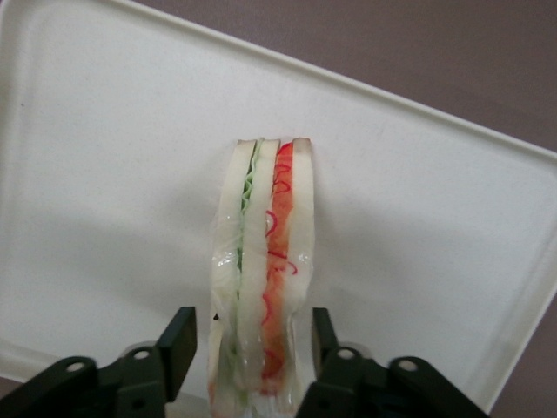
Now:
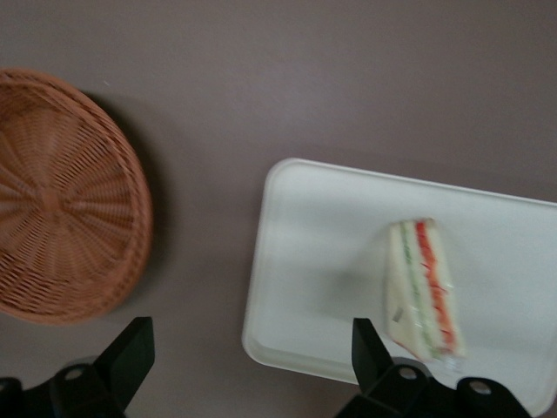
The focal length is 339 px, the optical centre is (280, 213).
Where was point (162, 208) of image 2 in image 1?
out of view
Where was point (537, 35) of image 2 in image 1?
out of view
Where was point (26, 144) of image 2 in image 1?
out of view
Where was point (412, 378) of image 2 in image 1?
on the gripper
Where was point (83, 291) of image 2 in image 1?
out of view
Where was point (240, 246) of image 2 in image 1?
out of view
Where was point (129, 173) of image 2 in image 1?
out of view
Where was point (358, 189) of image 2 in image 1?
[183, 67]
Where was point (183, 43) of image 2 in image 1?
out of view
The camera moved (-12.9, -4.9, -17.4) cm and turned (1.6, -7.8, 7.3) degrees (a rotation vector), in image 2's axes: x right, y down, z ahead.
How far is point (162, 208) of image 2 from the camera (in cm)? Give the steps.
Same point in image 1: out of view, so can't triangulate
Depth ≈ 41.7 cm
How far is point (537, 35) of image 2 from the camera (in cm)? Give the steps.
Same point in image 1: out of view, so can't triangulate
Depth ≈ 33.3 cm
